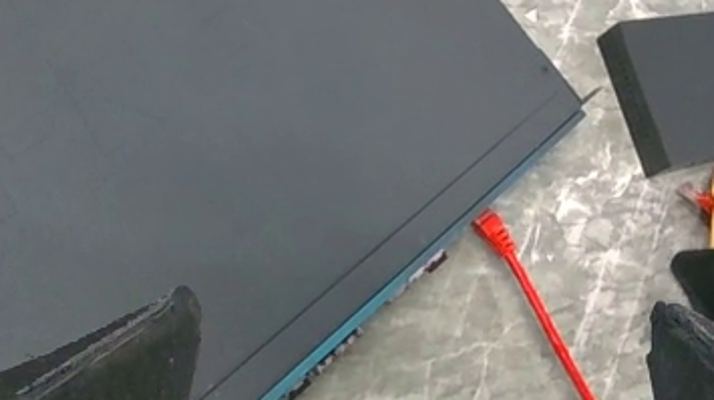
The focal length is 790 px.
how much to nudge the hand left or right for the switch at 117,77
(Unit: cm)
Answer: Left 14.1 centimetres
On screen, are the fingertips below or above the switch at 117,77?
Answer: Below
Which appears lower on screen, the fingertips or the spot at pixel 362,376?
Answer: The spot at pixel 362,376
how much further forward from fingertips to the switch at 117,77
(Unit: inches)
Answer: 7.0 inches
